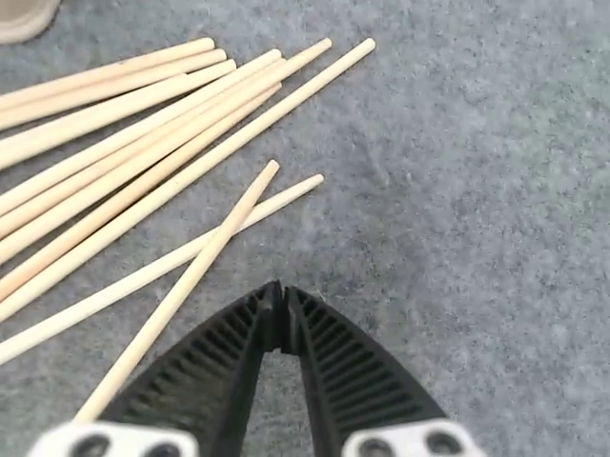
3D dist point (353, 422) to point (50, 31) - 171 mm
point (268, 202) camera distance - 167 mm
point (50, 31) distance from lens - 162 mm
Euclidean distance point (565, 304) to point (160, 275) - 173 mm
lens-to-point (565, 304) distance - 193 mm
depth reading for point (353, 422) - 81 mm
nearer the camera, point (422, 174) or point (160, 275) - point (160, 275)
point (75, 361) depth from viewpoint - 138 mm
